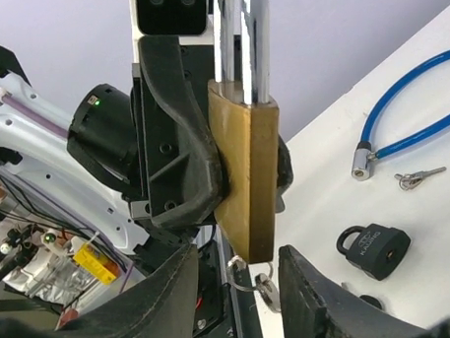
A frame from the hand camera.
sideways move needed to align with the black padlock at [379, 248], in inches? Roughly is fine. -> Maybe 6 in to the right.
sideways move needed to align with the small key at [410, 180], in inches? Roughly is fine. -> Maybe 8 in to the right.
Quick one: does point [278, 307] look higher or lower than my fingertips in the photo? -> Point [278, 307] is lower in the photo.
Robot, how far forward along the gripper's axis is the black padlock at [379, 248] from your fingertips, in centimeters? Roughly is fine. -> About 14 cm along the axis.
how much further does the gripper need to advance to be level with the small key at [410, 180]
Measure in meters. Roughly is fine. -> Close to 0.24 m.
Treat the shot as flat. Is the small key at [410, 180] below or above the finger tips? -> In the shot, the small key at [410, 180] is above the finger tips.
